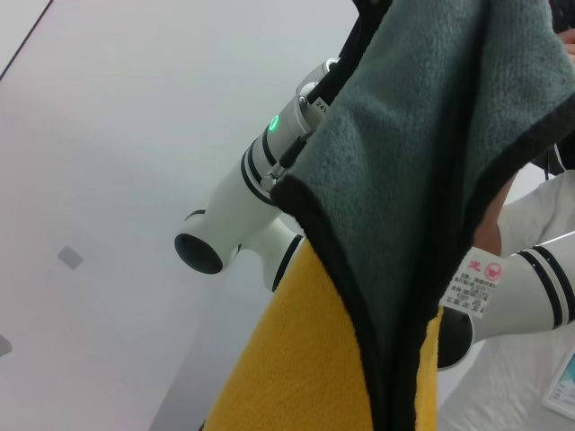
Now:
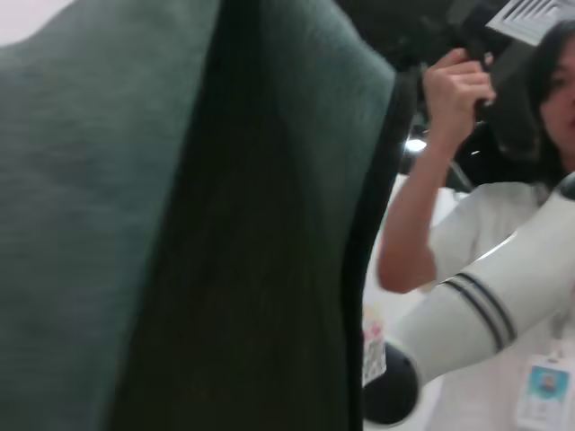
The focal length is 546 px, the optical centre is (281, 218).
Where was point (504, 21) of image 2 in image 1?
out of view
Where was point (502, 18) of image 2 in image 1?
out of view
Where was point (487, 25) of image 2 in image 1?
out of view
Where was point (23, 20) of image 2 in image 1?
out of view
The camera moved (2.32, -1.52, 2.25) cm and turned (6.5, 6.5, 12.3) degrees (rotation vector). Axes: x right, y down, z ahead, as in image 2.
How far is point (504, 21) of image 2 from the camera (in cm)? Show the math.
Same point in image 1: out of view, so can't triangulate
Estimated depth ≈ 283.3 cm
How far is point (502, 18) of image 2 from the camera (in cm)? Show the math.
Same point in image 1: out of view, so can't triangulate
Estimated depth ≈ 282.3 cm
